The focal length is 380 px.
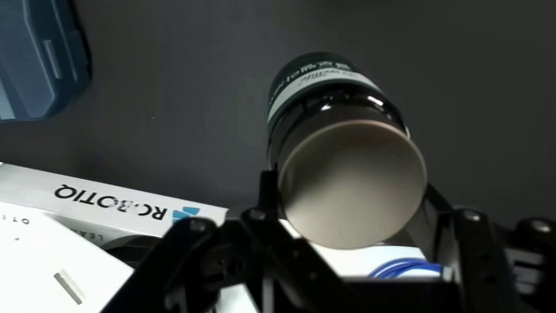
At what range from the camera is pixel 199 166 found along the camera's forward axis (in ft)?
1.903

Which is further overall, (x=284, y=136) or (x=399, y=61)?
(x=399, y=61)

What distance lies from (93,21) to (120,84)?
8.5 cm

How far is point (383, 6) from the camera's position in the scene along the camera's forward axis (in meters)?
0.466

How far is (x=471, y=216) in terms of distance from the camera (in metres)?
0.123

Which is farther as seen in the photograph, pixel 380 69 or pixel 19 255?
pixel 19 255

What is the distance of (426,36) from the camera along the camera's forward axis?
480mm

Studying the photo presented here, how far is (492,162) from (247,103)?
1.199 feet

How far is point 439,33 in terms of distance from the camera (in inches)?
18.83

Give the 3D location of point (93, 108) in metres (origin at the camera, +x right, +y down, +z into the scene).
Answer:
(-0.262, -0.069, 0.540)

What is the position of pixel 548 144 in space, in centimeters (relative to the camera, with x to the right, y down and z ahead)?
(38.2, -1.8, 54.4)

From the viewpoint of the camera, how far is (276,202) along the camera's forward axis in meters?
0.135

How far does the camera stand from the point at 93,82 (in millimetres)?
522

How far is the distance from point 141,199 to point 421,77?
1.447 ft

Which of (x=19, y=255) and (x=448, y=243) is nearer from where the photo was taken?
(x=448, y=243)

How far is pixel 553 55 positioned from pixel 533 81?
36mm

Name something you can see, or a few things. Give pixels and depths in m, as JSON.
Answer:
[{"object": "white panel", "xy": [37, 275], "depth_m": 0.571}, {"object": "black table", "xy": [188, 92], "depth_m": 0.526}, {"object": "white cardboard box", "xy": [110, 201], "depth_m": 0.567}, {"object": "bottle", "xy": [341, 145], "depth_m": 0.141}, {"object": "navy box", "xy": [16, 46], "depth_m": 0.415}]

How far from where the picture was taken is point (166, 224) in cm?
55.5
